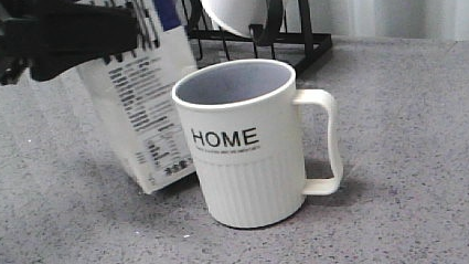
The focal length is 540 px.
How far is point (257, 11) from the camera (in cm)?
54.9
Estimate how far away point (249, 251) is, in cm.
35.8
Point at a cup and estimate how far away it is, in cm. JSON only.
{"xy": [240, 105], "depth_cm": 31.9}
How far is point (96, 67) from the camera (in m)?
0.357
